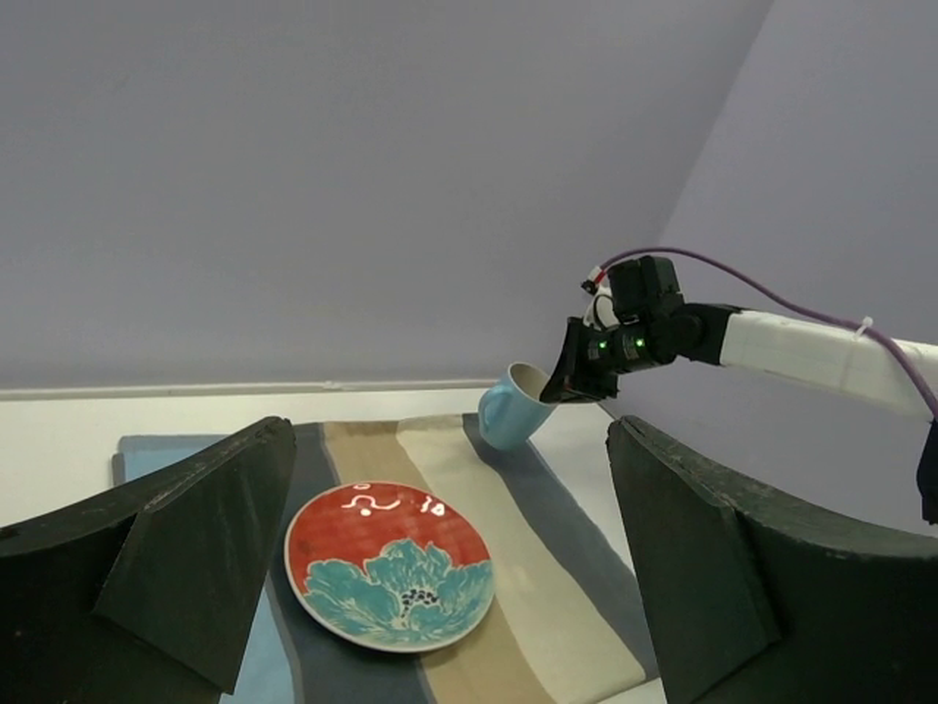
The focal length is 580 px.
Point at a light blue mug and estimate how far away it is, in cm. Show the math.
Pixel: (513, 411)
Edges: (484, 439), (545, 374)
Apparent size = √((545 - 484)² + (439 - 374)²) = 89 px
Actual size ≈ 12.1 cm
Distance = focal length × actual size / apparent size = 580 × 12.1 / 89 = 78.9 cm
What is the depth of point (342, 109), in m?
0.661
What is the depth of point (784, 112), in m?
0.849
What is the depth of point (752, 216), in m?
0.899
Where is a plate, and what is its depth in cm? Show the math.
Pixel: (389, 568)
Edges: (286, 567), (491, 567)
Apparent size = 491 - 286 = 205 px
Actual size ≈ 21.1 cm
Distance = focal length × actual size / apparent size = 580 × 21.1 / 205 = 59.7 cm
